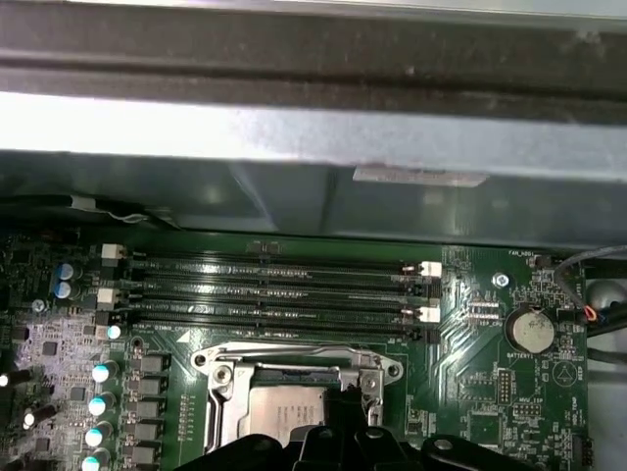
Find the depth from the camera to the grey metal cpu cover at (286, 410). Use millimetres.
178 millimetres
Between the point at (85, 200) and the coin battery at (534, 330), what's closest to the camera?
the point at (85, 200)
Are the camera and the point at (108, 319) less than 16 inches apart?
yep
